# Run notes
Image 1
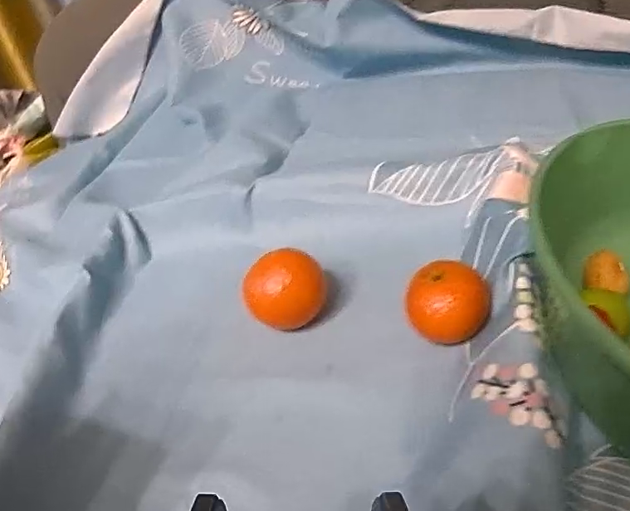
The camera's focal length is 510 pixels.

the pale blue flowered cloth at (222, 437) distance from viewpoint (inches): 9
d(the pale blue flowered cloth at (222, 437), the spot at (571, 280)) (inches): 8
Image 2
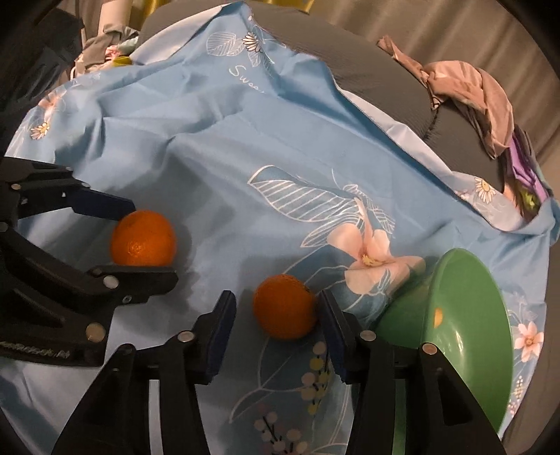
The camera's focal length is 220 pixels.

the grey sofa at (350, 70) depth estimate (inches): 12
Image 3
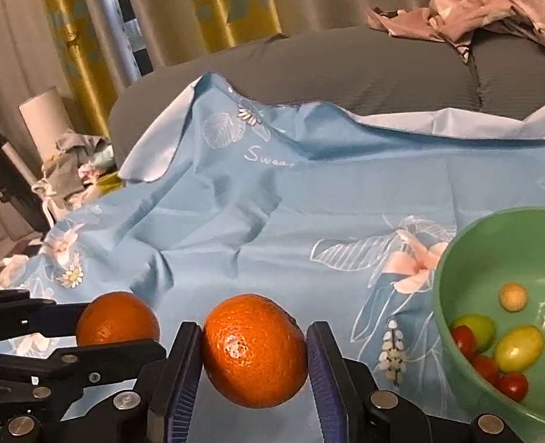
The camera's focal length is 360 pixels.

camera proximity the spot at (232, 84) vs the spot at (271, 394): spot at (271, 394)
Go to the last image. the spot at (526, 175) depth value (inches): 16
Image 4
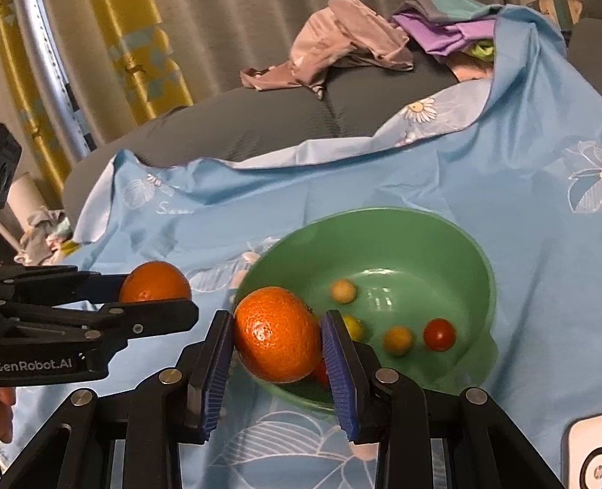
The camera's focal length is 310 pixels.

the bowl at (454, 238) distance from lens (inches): 10
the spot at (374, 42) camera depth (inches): 18
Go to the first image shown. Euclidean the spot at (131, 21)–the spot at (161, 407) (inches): 21
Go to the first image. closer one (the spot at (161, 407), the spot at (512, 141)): spot at (161, 407)
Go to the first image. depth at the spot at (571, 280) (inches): 9
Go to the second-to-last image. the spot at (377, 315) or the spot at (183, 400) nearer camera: spot at (183, 400)
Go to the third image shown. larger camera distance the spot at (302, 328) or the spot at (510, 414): spot at (302, 328)
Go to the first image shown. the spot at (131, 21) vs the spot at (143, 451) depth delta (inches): 13
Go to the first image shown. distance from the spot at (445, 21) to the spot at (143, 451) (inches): 20
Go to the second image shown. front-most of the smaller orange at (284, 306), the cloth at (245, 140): smaller orange
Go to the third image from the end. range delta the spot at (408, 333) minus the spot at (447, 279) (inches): -2
